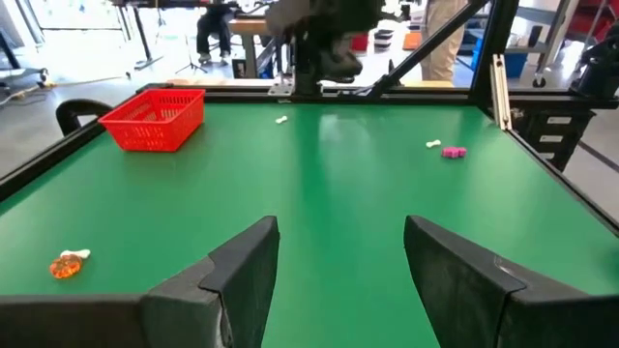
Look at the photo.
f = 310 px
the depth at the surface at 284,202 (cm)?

38 cm

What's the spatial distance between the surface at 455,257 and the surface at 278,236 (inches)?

2 in

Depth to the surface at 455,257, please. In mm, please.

75 mm

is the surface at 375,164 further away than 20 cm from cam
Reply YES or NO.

YES

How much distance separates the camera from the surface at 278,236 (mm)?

104 mm

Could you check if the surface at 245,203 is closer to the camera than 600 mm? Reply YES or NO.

YES

